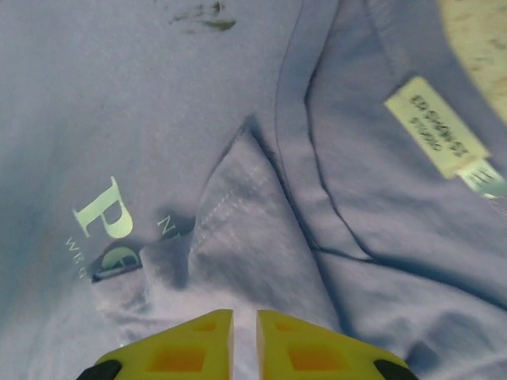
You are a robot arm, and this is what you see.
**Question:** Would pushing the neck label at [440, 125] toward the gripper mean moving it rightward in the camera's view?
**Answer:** no

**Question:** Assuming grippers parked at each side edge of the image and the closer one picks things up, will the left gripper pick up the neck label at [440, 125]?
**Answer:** no

